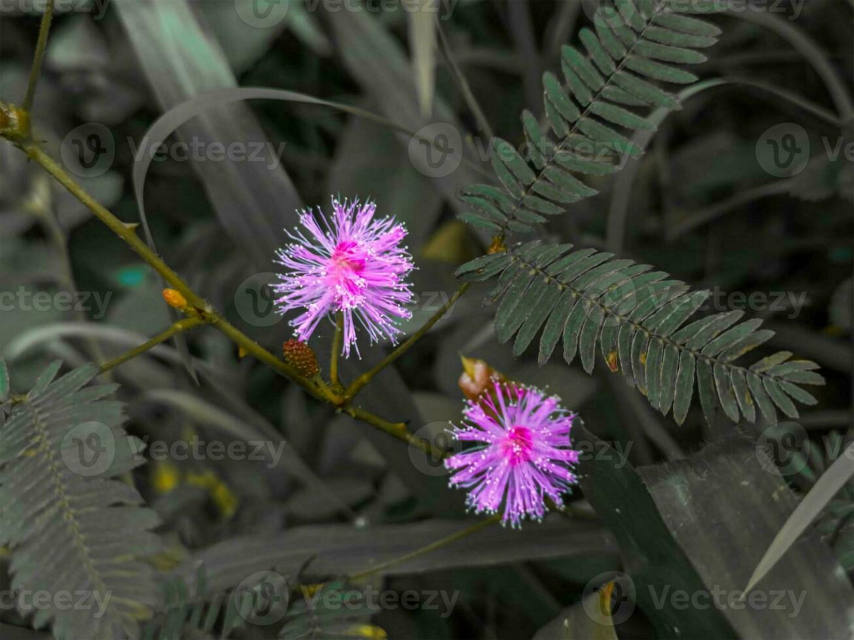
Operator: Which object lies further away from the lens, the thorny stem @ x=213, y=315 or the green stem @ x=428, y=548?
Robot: the green stem
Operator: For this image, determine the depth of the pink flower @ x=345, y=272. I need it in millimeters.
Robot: 159 mm
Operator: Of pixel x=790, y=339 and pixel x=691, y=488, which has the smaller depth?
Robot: pixel x=691, y=488
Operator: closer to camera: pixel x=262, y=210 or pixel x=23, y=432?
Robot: pixel x=23, y=432
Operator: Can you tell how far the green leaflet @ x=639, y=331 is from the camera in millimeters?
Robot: 151 mm
